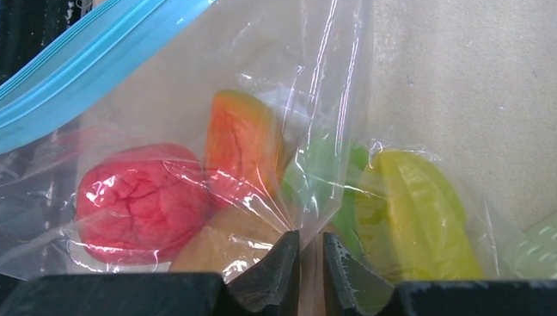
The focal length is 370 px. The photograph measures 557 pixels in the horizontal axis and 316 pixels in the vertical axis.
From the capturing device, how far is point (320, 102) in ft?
0.797

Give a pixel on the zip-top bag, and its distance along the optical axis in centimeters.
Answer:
[204, 53], 26.5 centimeters

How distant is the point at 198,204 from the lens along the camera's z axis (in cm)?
19.3

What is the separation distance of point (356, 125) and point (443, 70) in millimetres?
66

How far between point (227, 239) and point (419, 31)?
177mm

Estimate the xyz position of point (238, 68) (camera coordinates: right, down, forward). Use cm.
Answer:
(-2.7, -6.2, 26.0)

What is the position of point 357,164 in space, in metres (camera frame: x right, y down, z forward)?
(0.044, 0.003, 0.204)

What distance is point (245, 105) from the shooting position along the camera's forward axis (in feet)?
0.704

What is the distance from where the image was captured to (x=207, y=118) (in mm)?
264

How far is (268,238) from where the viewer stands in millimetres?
164

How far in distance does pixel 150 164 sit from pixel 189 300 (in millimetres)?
167

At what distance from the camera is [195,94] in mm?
268

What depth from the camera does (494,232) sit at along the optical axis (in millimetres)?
220

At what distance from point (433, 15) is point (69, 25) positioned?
266mm

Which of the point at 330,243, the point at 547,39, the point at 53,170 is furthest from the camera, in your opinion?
the point at 53,170

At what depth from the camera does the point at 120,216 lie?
0.612ft

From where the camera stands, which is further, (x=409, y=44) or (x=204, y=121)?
(x=204, y=121)

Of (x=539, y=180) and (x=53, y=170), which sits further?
(x=53, y=170)
